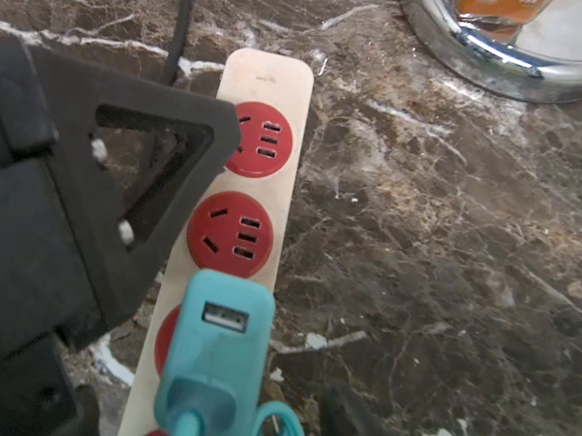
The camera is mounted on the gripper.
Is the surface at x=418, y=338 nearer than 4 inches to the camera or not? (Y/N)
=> N
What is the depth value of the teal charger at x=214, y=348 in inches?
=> Roughly 3.9 inches
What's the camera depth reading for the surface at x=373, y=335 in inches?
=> Roughly 7.5 inches
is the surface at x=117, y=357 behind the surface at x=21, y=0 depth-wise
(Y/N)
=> N
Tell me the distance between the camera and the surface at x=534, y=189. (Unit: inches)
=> Roughly 9.1 inches
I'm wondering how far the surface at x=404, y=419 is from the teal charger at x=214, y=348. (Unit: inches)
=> Roughly 4.7 inches
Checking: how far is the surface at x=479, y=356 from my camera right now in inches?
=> Roughly 7.8 inches
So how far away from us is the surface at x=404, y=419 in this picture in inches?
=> Roughly 7.2 inches
